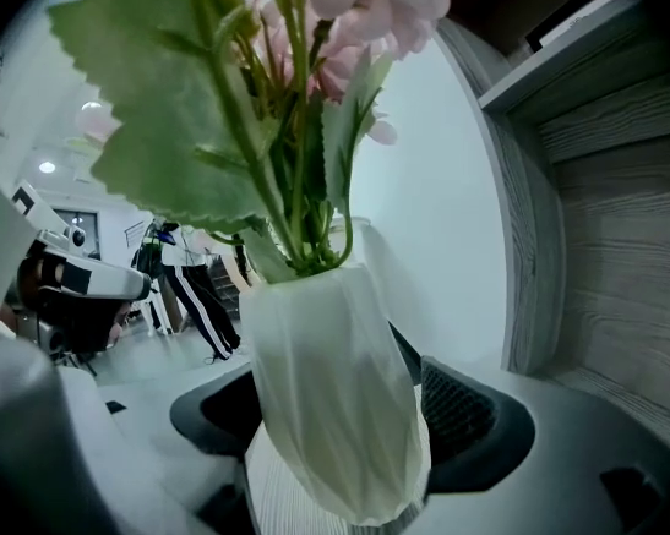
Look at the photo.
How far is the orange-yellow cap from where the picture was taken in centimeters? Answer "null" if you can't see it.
null
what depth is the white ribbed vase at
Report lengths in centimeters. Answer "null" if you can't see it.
7.2 cm
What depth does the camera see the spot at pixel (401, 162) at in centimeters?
57.4 cm
